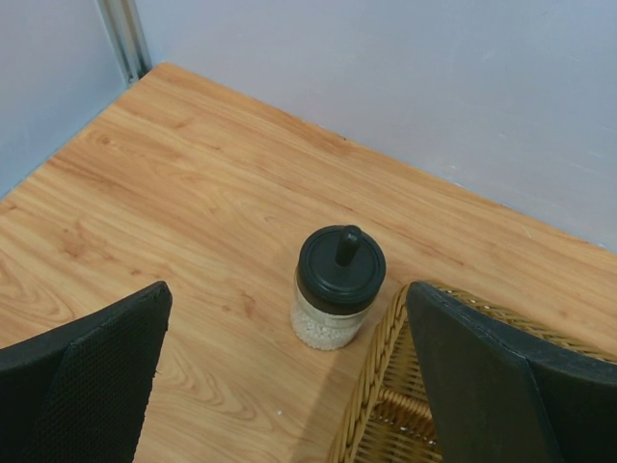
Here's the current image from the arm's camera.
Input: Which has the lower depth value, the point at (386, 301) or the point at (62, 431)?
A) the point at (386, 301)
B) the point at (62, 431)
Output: B) the point at (62, 431)
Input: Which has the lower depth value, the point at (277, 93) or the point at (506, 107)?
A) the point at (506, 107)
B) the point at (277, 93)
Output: A) the point at (506, 107)
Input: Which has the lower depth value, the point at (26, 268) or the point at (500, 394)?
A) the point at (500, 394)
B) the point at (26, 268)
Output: A) the point at (500, 394)
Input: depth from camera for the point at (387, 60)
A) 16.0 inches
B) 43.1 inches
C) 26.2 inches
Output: A) 16.0 inches
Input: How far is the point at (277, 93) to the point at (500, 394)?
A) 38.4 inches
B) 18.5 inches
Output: B) 18.5 inches
